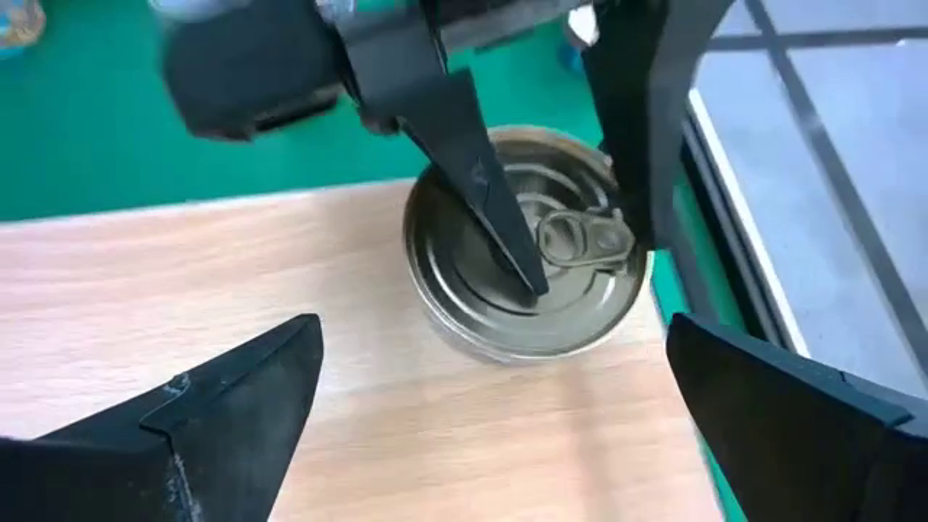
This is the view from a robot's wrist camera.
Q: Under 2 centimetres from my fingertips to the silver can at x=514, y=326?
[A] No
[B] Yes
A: A
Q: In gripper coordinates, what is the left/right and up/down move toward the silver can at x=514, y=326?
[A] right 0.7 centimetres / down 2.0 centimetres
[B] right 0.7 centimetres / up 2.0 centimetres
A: A
